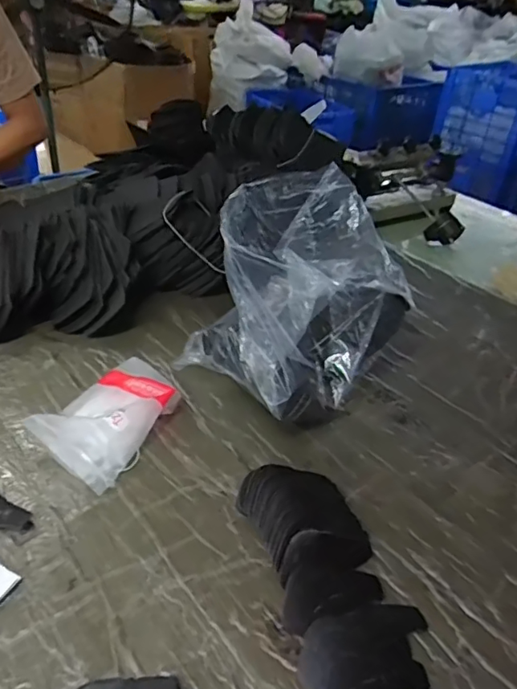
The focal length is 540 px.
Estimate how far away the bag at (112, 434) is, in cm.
60.0
